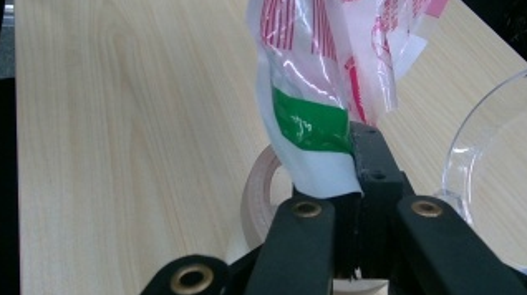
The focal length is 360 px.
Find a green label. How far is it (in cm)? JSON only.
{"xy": [314, 125], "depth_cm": 9.3}
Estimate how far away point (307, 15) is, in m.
0.089
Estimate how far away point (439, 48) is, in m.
0.474
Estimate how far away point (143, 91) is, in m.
0.282
